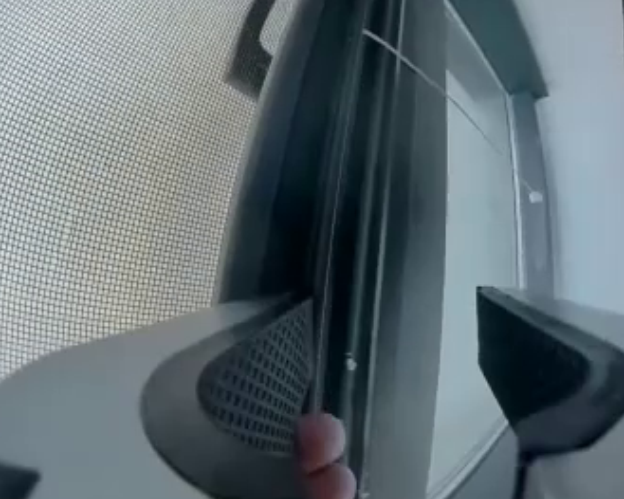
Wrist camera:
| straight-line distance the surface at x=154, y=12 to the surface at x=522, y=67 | 810 mm |
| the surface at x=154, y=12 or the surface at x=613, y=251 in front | The surface at x=154, y=12 |
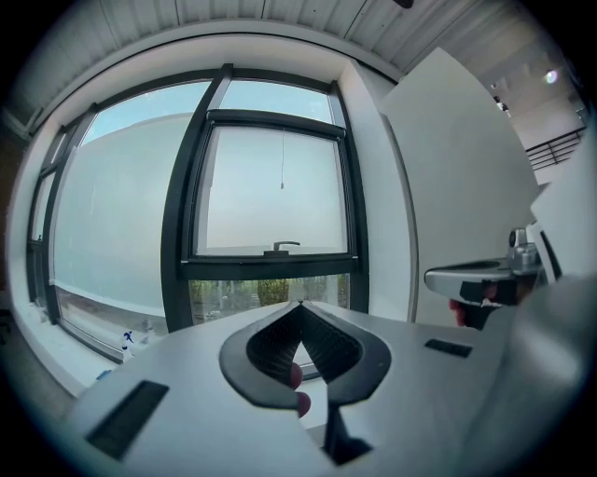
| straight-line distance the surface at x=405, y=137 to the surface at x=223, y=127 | 952 mm |
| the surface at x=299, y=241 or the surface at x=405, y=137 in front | The surface at x=405, y=137 |
